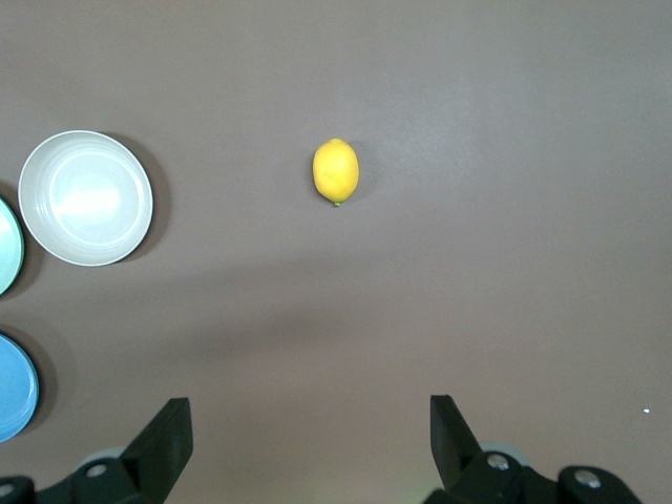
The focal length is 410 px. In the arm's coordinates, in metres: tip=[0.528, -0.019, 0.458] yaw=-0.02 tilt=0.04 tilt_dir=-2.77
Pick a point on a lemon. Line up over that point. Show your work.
Lemon: at (334, 162)
Going straight down, the gripper lands at: (340, 252)
Offset right in the image ≈ -0.005 m
Offset up in the image ≈ 0.131 m
Image right, in the arm's axes = (cos(yaw), sin(yaw)) = (cos(-0.02), sin(-0.02)) = (1.000, -0.020)
Image up, in the arm's axes = (-sin(yaw), cos(yaw)) = (0.020, 1.000)
Move = offset right × image right + offset up × image up = -0.005 × (1.000, -0.020) + 0.131 × (0.020, 1.000) = (-0.002, 0.131) m
Target = tip + move = (0.528, -0.019) + (-0.002, 0.131) = (0.526, 0.112) m
Length of the move = √((-0.002)² + 0.131²) = 0.131 m
Lined up before moving (within 0.02 m)? 0.131 ≥ 0.02, so no
